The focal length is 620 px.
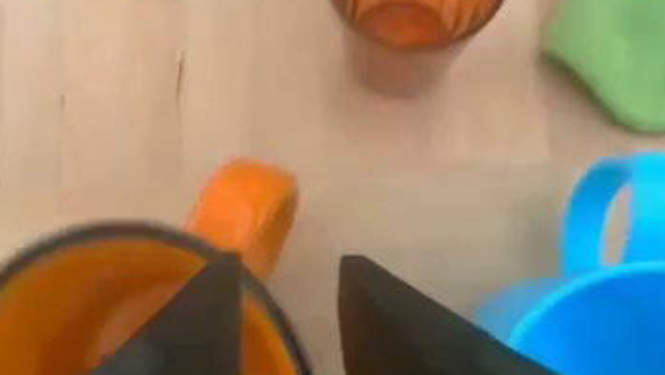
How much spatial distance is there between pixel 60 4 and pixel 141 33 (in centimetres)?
7.3

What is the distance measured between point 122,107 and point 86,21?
7.6 centimetres

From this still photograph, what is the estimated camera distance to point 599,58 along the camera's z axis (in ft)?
1.348

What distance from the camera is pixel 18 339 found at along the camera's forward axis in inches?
7.09

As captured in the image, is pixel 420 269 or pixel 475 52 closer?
pixel 420 269

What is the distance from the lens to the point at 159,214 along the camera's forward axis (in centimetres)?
26.3

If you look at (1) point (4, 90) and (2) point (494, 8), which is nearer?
(2) point (494, 8)

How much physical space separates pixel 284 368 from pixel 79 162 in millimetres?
318

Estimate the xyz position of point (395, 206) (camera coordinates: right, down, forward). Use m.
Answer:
(0.025, 0.008, 0.261)

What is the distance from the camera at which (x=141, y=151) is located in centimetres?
42.3

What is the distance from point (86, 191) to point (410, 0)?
0.844 ft

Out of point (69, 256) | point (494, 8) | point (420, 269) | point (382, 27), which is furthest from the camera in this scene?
point (382, 27)

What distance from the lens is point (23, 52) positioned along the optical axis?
0.439m

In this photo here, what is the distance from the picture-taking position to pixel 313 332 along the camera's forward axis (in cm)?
25.3

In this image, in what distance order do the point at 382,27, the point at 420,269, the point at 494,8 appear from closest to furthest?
the point at 420,269 < the point at 494,8 < the point at 382,27

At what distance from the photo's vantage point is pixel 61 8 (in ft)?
1.456

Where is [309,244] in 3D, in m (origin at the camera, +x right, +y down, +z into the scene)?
(-0.010, 0.024, 0.259)

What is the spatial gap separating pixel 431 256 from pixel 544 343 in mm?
51

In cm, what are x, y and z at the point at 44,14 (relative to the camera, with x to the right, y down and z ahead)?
(-21.9, -13.3, 44.4)

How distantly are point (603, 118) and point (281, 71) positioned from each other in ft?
0.683

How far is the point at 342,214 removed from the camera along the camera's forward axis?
26.1cm

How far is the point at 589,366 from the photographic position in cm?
24.5

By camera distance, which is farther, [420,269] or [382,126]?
[382,126]
